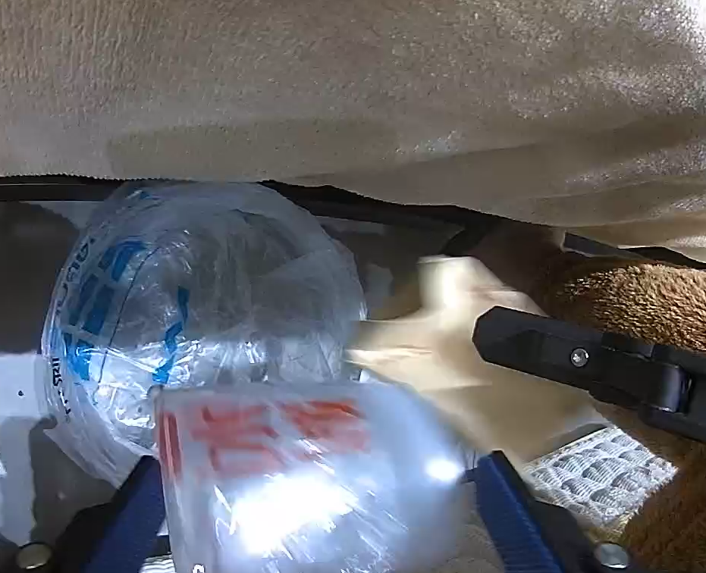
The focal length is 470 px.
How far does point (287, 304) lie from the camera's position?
43.6cm

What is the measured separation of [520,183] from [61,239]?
1.291 feet

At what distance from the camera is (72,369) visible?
31.5 centimetres

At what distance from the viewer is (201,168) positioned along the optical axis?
0.15 m

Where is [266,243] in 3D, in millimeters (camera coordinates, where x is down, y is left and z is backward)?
(-39, 77, -415)

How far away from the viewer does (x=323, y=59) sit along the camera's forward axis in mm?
97

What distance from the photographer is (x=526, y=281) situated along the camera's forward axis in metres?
0.45

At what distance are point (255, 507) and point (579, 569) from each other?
60 millimetres

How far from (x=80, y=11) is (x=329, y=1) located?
0.155 ft

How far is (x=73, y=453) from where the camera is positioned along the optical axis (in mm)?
257

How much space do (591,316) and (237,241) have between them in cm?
32.4

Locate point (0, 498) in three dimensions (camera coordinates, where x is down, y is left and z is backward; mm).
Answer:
(199, 348, -329)

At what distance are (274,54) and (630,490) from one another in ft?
1.90

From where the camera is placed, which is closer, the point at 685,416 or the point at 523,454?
the point at 685,416

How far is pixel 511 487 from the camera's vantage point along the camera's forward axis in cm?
9.2

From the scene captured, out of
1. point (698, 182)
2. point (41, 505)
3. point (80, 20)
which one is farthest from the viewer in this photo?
point (41, 505)

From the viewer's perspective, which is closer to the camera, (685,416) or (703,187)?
(685,416)

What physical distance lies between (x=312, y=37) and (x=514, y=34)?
0.04 m

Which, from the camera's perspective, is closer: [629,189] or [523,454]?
[523,454]

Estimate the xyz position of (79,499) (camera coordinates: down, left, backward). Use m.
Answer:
(0.207, 0.274, -0.374)

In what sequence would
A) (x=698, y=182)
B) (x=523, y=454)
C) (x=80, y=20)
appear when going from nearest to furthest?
(x=80, y=20)
(x=523, y=454)
(x=698, y=182)

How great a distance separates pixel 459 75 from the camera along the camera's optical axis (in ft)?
0.35

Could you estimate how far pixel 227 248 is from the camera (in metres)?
0.44
